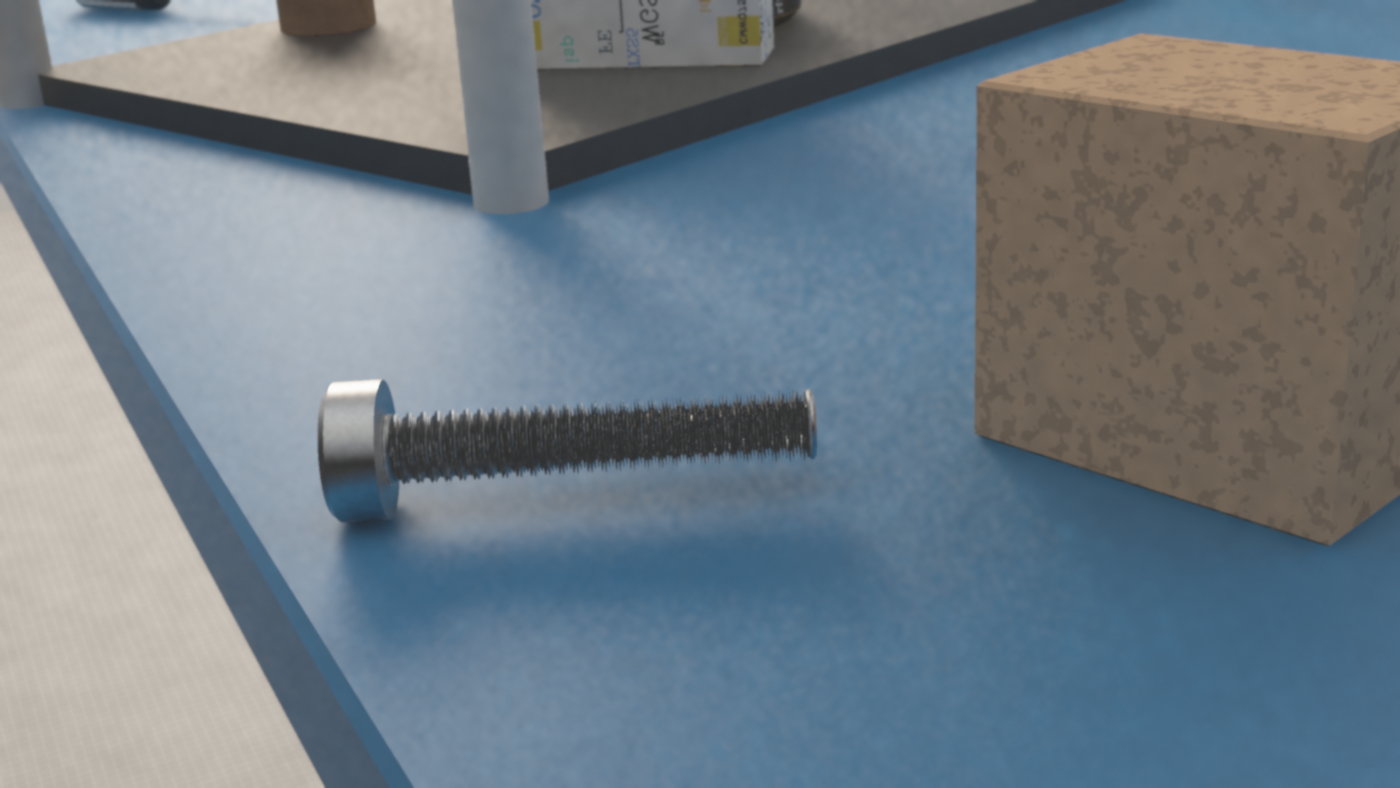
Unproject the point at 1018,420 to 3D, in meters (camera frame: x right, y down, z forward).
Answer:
(0.054, 0.004, 0.289)

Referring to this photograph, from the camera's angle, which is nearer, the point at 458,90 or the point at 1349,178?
the point at 1349,178

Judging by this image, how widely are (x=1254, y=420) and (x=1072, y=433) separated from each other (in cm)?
3.4

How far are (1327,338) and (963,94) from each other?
0.31m

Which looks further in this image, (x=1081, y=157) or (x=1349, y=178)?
(x=1081, y=157)

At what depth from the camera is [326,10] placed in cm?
63.9

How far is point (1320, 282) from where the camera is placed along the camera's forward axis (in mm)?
241

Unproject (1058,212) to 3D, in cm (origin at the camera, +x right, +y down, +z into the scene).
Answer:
(5.7, -2.9, 27.0)

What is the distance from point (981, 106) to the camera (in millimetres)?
275

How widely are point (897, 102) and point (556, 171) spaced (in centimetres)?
12.9

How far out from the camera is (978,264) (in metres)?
0.28

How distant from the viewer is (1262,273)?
0.25 metres

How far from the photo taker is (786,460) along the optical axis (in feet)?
0.96

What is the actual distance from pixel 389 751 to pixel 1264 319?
0.452 feet

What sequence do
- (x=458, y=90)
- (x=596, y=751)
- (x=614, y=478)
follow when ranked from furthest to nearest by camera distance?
(x=458, y=90) → (x=614, y=478) → (x=596, y=751)

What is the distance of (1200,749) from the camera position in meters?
0.21

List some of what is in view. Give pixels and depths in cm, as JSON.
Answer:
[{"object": "box", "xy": [1196, 275], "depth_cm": 25.6}]

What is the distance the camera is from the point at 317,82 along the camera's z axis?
0.56m
